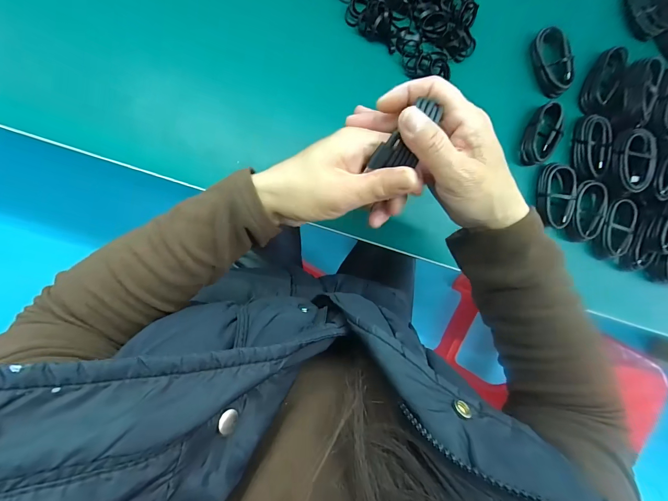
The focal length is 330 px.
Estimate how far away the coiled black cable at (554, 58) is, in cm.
38.2
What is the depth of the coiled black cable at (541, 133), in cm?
38.3
